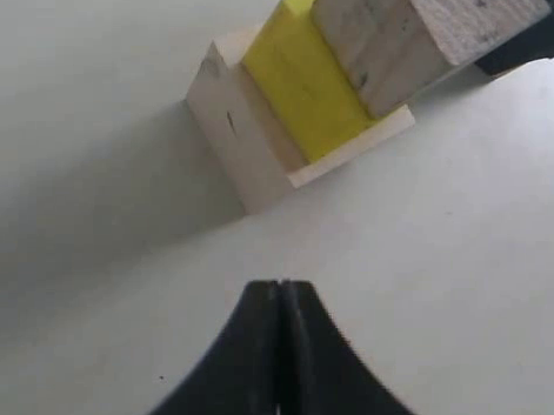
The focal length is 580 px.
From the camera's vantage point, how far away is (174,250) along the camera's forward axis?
12.68 inches

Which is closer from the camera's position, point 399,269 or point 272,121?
point 272,121

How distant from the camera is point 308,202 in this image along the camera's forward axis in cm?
35.4

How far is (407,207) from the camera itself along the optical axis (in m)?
0.375

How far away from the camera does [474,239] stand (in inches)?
15.24

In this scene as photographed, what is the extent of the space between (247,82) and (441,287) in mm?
192

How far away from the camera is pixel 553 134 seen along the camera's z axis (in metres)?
0.426

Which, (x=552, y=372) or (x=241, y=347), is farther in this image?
(x=552, y=372)

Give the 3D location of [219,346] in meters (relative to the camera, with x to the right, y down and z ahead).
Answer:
(-0.009, 0.021, 0.090)

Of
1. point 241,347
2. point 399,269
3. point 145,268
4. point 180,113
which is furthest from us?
point 399,269

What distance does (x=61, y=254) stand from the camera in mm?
304

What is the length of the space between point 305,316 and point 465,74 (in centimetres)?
35.6

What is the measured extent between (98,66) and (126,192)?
75mm

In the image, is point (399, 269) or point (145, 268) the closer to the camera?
point (145, 268)

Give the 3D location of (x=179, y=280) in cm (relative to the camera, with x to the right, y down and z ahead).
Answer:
(-5.3, 4.0, 32.0)

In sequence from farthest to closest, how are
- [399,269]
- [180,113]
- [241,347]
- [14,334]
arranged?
[399,269] → [180,113] → [14,334] → [241,347]

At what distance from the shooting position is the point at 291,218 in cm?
34.8

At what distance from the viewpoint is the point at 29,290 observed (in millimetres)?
296

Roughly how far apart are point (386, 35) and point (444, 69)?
0.024 meters

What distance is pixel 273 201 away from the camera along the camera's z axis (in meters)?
0.297

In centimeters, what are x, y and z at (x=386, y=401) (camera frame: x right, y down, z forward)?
(1.4, 2.5, 7.7)

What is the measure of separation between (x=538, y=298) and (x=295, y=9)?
0.281 metres

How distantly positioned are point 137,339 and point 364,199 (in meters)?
0.159
